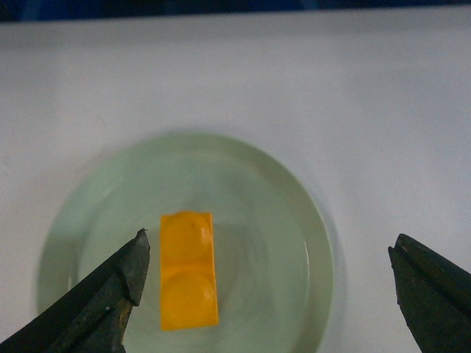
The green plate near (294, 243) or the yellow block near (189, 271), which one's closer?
the yellow block

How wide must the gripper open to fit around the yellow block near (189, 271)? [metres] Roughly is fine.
0.03 metres

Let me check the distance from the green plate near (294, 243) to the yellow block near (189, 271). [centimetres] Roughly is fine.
8 centimetres

